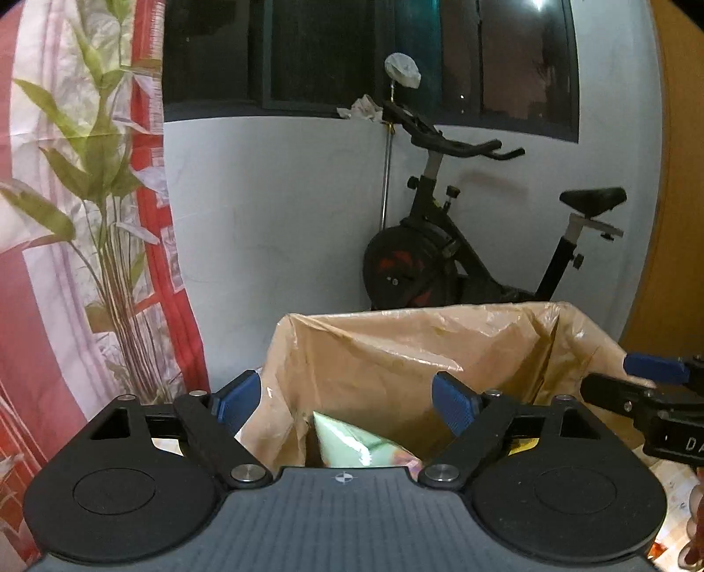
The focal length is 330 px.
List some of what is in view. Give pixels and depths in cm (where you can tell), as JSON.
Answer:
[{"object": "black exercise bike", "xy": [445, 260], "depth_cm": 119.1}, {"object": "green snack bag", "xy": [357, 447]}, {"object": "tan plastic bag", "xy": [396, 348], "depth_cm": 29.3}]

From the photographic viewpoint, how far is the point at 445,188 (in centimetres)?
120.3

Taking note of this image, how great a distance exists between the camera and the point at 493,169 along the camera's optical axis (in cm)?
120.2

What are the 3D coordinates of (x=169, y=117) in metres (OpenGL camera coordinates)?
(-0.524, 0.540, -0.778)

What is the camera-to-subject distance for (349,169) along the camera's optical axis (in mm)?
1377

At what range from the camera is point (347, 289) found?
158.0 cm

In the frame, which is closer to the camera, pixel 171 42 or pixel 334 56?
pixel 171 42

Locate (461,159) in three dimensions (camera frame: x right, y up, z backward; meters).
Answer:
(0.520, 0.604, -1.291)

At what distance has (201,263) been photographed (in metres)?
1.00

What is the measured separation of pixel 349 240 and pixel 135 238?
3.552ft

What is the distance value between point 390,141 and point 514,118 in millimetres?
630

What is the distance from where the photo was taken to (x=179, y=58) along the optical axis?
0.82m

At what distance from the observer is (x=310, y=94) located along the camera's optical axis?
125.5 centimetres

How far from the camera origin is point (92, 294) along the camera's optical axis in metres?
0.40

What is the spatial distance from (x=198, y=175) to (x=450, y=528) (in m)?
1.06

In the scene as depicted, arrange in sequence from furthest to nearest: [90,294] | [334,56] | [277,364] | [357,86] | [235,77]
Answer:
[357,86], [334,56], [235,77], [90,294], [277,364]

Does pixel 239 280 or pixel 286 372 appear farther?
pixel 239 280

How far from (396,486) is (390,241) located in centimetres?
134.9
